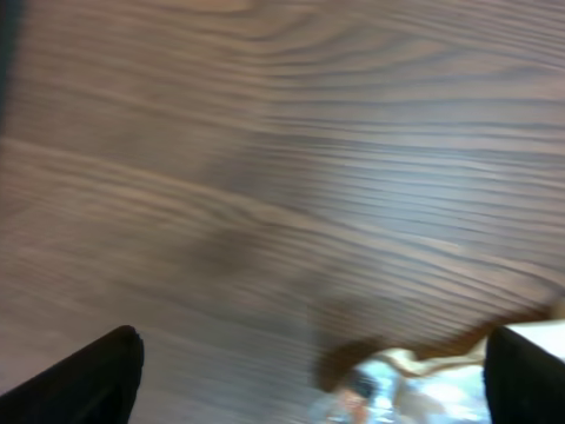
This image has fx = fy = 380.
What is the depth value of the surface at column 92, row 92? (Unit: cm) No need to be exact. 26 cm
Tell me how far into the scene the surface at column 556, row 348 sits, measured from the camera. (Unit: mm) 206 mm
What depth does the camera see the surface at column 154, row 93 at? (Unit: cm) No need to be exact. 25 cm
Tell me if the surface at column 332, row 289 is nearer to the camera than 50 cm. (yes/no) yes
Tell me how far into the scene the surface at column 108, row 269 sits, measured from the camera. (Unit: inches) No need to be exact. 10 in
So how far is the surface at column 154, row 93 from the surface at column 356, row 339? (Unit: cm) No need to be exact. 20 cm
